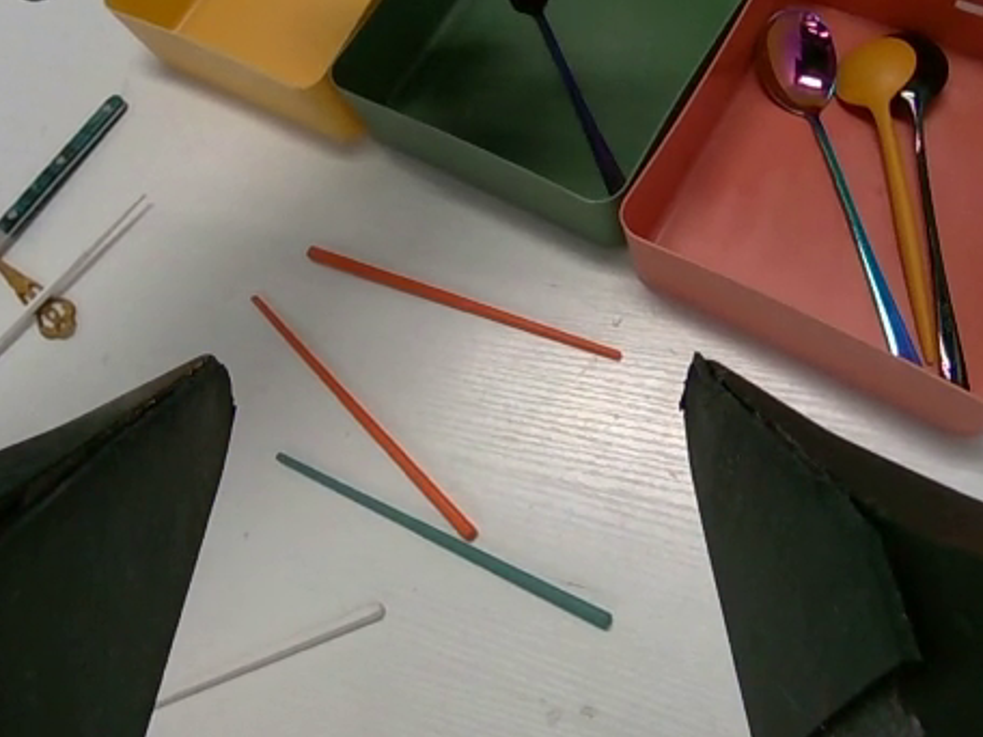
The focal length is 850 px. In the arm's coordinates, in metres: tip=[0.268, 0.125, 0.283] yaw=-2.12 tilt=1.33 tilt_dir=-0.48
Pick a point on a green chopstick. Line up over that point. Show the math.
Green chopstick: pixel (527, 582)
Spot straight below the gripper: (621, 561)
Gap right in the picture ~ -0.044 m
Gap up in the picture ~ -0.008 m
Picture right, in the arm's axes = (cos(yaw), sin(yaw)) = (cos(-2.12), sin(-2.12)) = (-0.522, -0.853)
Picture up, in the arm's axes = (-sin(yaw), cos(yaw)) = (0.853, -0.522)
Move = gap right * picture right + gap up * picture up = -0.044 * (-0.522, -0.853) + (-0.008) * (0.853, -0.522) = (0.016, 0.042) m
New position = tip + move = (0.268, 0.125) + (0.016, 0.042) = (0.284, 0.167) m
Length of the move = sqrt(0.016**2 + 0.042**2) = 0.045 m
Lined up before moving (within 0.02 m)? 0.045 >= 0.02, so no
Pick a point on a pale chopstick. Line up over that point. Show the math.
Pale chopstick: pixel (134, 212)
Spot straight below the gripper: (621, 561)
Gap right in the picture ~ -0.293 m
Gap up in the picture ~ 0.214 m
Picture right, in the arm's axes = (cos(yaw), sin(yaw)) = (cos(-2.12), sin(-2.12)) = (-0.522, -0.853)
Picture up, in the arm's axes = (-sin(yaw), cos(yaw)) = (0.853, -0.522)
Move = gap right * picture right + gap up * picture up = -0.293 * (-0.522, -0.853) + 0.214 * (0.853, -0.522) = (0.335, 0.138) m
New position = tip + move = (0.268, 0.125) + (0.335, 0.138) = (0.603, 0.263) m
Length of the move = sqrt(0.335**2 + 0.138**2) = 0.362 m
Lined up before moving (within 0.02 m)? 0.362 >= 0.02, so no
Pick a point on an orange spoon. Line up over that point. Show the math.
Orange spoon: pixel (876, 67)
Spot straight below the gripper: (621, 561)
Gap right in the picture ~ 0.144 m
Gap up in the picture ~ 0.234 m
Picture right, in the arm's axes = (cos(yaw), sin(yaw)) = (cos(-2.12), sin(-2.12)) = (-0.522, -0.853)
Picture up, in the arm's axes = (-sin(yaw), cos(yaw)) = (0.853, -0.522)
Move = gap right * picture right + gap up * picture up = 0.144 * (-0.522, -0.853) + 0.234 * (0.853, -0.522) = (0.124, -0.245) m
New position = tip + move = (0.268, 0.125) + (0.124, -0.245) = (0.392, -0.120) m
Length of the move = sqrt(0.124**2 + (-0.245)**2) = 0.275 m
Lined up before moving (within 0.02 m)? 0.275 >= 0.02, so no
